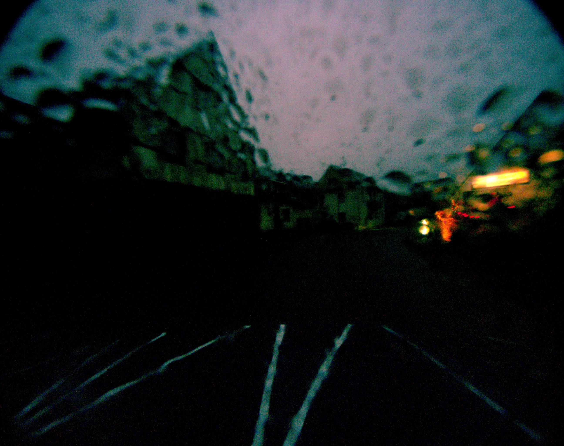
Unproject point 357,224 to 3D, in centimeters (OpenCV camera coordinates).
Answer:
(1148, -6, 3056)

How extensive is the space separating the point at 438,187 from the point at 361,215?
28356mm

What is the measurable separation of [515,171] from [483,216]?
264 cm

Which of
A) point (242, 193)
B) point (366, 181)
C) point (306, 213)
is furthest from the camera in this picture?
point (366, 181)

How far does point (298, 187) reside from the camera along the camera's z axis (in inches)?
1187

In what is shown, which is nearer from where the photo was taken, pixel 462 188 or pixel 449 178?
pixel 462 188

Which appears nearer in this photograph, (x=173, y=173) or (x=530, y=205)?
(x=173, y=173)

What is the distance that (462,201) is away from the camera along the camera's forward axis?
1255 centimetres

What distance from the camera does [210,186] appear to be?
25.6 feet

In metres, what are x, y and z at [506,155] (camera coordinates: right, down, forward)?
(12.21, -3.80, 10.81)

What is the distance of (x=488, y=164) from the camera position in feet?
37.5

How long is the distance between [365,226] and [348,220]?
115 inches

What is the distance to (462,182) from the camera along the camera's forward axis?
1239 centimetres

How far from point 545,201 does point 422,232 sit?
1300cm

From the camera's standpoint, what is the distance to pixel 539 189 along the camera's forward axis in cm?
997

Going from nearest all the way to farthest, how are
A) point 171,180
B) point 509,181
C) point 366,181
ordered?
point 171,180, point 509,181, point 366,181

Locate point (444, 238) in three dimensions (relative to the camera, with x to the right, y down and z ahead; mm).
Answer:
(12090, 1010, 14799)

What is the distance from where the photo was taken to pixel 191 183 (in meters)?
6.93

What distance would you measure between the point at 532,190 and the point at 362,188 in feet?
68.8

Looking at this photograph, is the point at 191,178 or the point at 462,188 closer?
the point at 191,178

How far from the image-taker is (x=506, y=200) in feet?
35.9

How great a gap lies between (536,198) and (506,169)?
1.97 m

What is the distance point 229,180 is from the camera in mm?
8983
